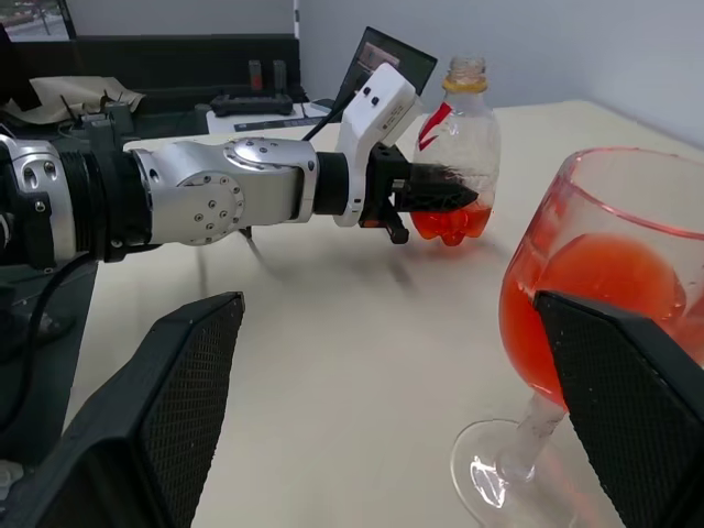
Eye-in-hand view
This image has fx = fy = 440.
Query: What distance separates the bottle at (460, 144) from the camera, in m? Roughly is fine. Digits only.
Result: 0.36
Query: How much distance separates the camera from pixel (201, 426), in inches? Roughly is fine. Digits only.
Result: 3
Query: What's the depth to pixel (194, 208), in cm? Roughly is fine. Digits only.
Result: 28
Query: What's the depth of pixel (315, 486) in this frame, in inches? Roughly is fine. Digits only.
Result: 9
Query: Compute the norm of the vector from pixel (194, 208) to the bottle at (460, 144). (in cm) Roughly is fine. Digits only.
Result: 22
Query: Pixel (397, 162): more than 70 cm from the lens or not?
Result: no
